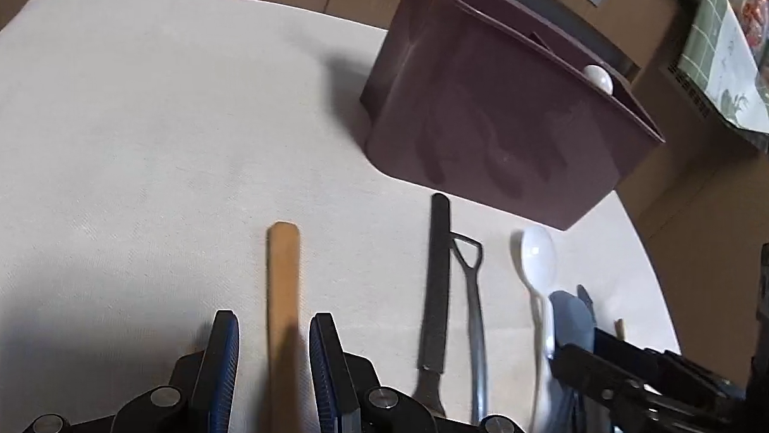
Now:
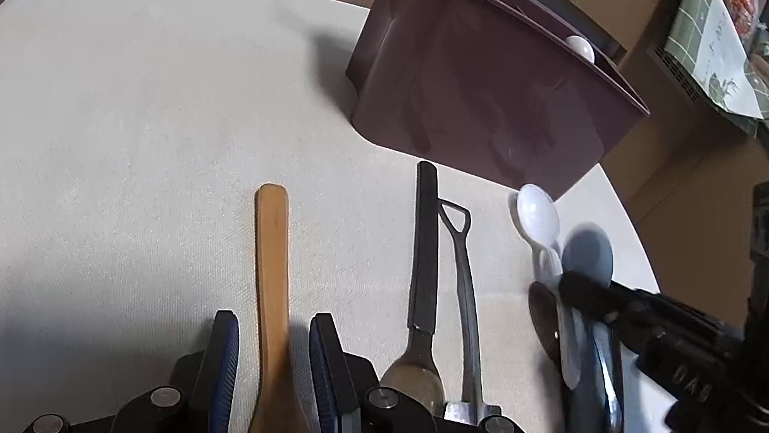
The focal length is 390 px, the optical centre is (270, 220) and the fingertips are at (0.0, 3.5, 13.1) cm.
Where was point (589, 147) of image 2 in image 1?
[604, 174]
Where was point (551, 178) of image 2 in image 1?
[565, 204]
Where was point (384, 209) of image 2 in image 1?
[397, 245]
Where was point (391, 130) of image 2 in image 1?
[405, 159]
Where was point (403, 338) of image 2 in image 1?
[412, 379]
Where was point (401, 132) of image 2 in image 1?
[415, 162]
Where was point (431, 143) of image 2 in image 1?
[445, 173]
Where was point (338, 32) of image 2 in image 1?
[353, 56]
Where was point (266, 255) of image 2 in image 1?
[277, 295]
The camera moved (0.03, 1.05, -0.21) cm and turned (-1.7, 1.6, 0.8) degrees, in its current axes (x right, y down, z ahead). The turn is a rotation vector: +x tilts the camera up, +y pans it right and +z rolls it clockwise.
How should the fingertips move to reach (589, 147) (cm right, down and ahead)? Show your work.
Match in image 1: (604, 174)
Lens distortion: too large to triangulate
Depth by eye ≈ 18.4 cm
Right of the camera ≈ 20.3 cm
Down from the camera ≈ -4.7 cm
From the fingertips = (right, down, depth) - fingertips = (20.3, -4.7, 18.4) - (0.0, 3.5, 13.1) = (20.3, -8.2, 5.3) cm
Between the fingers? no
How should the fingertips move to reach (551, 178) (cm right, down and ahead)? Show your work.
Match in image 1: (565, 204)
Lens distortion: too large to triangulate
Depth by eye ≈ 21.2 cm
Right of the camera ≈ 18.9 cm
Down from the camera ≈ -2.9 cm
From the fingertips = (right, down, depth) - fingertips = (18.9, -2.9, 21.2) - (0.0, 3.5, 13.1) = (18.9, -6.4, 8.1) cm
Between the fingers? no
